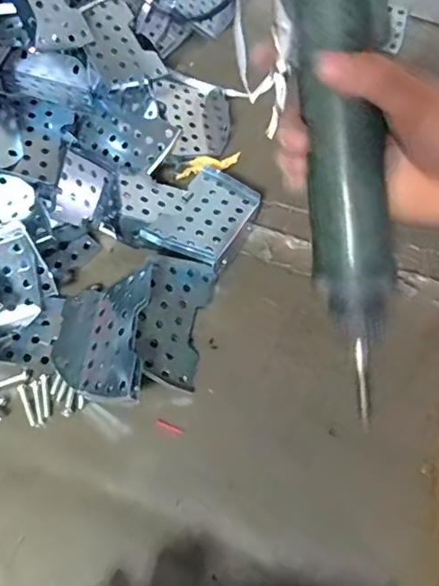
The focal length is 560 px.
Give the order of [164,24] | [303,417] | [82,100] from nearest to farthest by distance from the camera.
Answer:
[303,417] → [82,100] → [164,24]

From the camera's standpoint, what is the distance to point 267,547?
0.290 metres

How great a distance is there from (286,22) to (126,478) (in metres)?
0.242

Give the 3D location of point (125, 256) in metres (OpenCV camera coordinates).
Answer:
(-0.059, -0.023, 0.344)

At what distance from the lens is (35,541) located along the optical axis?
27.9cm

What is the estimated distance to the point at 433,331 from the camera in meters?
0.345

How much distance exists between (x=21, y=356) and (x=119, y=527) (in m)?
0.101

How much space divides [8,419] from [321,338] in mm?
178

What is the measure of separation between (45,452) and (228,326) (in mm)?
118

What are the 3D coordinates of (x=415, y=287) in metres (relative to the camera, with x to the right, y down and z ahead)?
(0.116, -0.005, 0.347)

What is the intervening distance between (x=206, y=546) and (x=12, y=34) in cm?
30.3

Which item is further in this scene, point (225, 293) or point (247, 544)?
point (225, 293)

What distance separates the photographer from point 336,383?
0.323m

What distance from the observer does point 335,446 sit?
1.019 ft

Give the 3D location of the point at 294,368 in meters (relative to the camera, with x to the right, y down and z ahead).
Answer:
(0.041, 0.041, 0.324)

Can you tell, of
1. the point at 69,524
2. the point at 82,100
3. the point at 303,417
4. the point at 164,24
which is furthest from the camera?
the point at 164,24

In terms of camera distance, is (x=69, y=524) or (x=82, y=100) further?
(x=82, y=100)

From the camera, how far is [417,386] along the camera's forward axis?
1.090 ft

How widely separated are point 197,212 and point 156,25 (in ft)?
0.583

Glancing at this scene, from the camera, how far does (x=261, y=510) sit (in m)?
0.296

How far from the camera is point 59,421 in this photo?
298mm

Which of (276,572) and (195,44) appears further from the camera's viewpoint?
(195,44)

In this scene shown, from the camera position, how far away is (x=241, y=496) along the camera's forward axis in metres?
0.297
